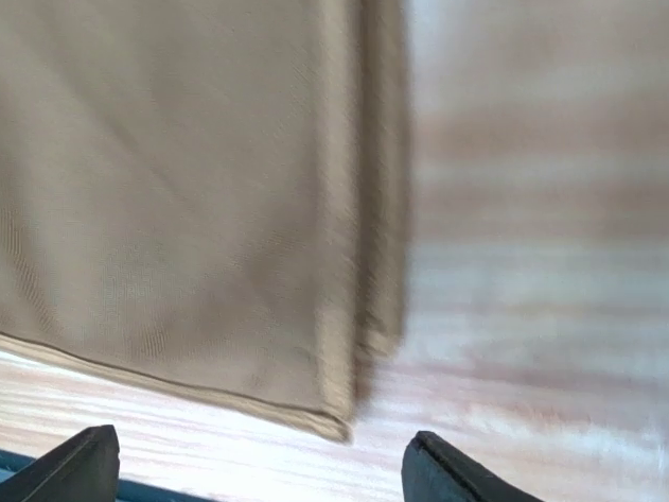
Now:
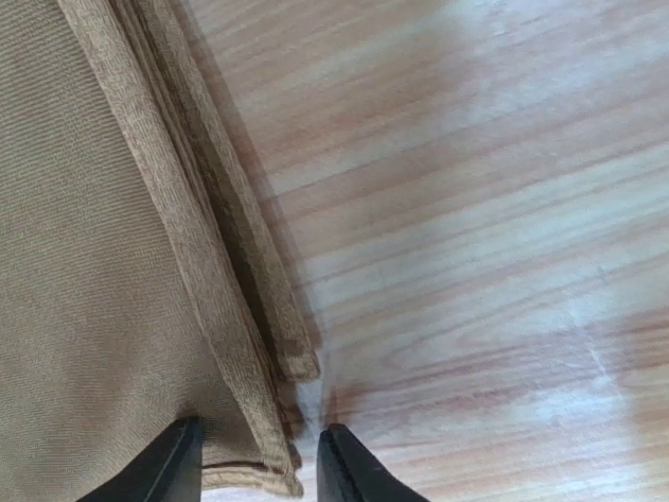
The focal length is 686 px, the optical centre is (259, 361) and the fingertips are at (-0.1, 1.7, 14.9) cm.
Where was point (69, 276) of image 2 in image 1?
[236, 202]
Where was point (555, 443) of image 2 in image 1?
[590, 477]
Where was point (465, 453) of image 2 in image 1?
[508, 457]
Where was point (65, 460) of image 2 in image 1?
[171, 341]
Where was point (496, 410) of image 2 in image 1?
[547, 428]
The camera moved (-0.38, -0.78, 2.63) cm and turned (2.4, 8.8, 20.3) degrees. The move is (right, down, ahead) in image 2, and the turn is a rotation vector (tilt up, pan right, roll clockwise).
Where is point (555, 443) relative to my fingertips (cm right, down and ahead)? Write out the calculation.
In image 1: (590, 477)
Lens distortion: small
Corrected for the turn = (590, 477) rotated by (-2.4, -8.8, -20.3) degrees = (494, 400)
Parallax in x = 494 − 555 = -61 px
Pixels from centre = 494 − 259 = 235 px
Depth = (focal length × move right − pixels from centre × move ahead) / parallax = (686 × (-0.38) − 235 × 2.63) / (-61) = (-260.68 − 618.05) / (-61) = -878.73 / (-61) = 14.4 cm
Right of the camera = (x − centre x) × depth / focal length = (555 − 259) × 14.4 / 686 = 6.2 cm
Down from the camera = (y − centre y) × depth / focal length = (443 − 361) × 14.4 / 686 = 1.7 cm
Offset = (right, down, depth) − fingertips = (6.2, 1.7, 14.4) − (-0.1, 1.7, 14.9) = (6.3, 0.0, -0.5) cm
Would the fingertips close on that exact spot? no
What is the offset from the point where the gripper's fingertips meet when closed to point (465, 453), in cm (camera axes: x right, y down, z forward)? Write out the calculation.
In image 1: (508, 457)
Lens distortion: small
Corrected for the turn = (508, 457) rotated by (-2.4, -8.8, -20.3) degrees = (419, 410)
Parallax in x = 419 − 465 = -46 px
Pixels from centre = 419 − 259 = 160 px
Depth = (focal length × move right − pixels from centre × move ahead) / parallax = (686 × (-0.38) − 160 × 2.63) / (-46) = (-260.68 − 420.8) / (-46) = -681.48 / (-46) = 14.8 cm
Right of the camera = (x − centre x) × depth / focal length = (465 − 259) × 14.8 / 686 = 4.4 cm
Down from the camera = (y − centre y) × depth / focal length = (453 − 361) × 14.8 / 686 = 2.0 cm
Offset = (right, down, depth) − fingertips = (4.4, 2.0, 14.8) − (-0.1, 1.7, 14.9) = (4.5, 0.3, -0.1) cm
Would the fingertips close on that exact spot? maybe
